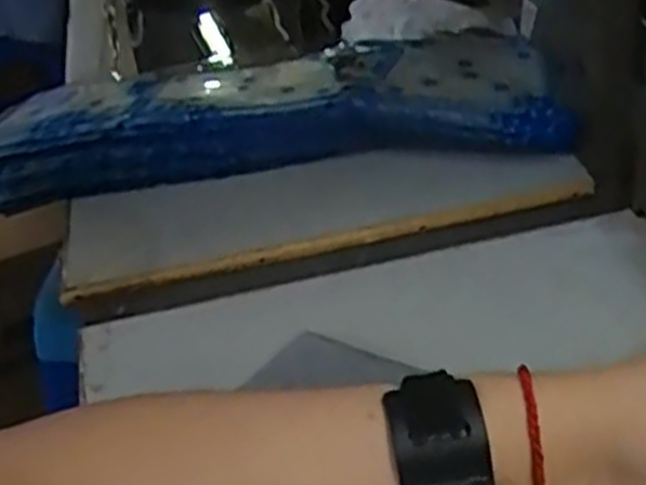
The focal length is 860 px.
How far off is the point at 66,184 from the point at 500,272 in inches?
12.95

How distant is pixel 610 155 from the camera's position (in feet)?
2.019

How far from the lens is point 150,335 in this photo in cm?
54.3

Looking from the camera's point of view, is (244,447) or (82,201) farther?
(82,201)

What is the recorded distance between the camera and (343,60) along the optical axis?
0.735 m

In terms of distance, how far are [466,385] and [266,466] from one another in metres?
0.085

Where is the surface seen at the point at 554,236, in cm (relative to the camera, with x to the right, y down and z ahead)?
(15.5, -0.4, 58.1)

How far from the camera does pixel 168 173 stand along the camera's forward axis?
669 mm

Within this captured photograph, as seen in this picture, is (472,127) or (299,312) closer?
(299,312)

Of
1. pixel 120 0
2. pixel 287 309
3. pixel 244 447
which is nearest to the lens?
pixel 244 447

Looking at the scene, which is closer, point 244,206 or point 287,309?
point 287,309

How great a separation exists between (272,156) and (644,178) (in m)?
0.275

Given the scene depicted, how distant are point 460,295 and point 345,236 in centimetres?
8.8

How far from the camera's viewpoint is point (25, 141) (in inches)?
26.33

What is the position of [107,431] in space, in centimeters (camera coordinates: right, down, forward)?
(-8.6, 7.6, 34.4)

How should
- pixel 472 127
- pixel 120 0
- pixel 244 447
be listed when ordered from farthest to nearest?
pixel 120 0, pixel 472 127, pixel 244 447

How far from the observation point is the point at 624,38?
580mm

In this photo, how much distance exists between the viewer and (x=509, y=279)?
57.7 centimetres

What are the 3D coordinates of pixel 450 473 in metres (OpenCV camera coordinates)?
(0.048, 0.087, 0.326)

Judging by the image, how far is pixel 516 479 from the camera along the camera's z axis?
32.3 cm

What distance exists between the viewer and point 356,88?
0.671 meters

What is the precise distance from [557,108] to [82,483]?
457 mm

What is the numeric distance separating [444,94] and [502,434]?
1.259 feet
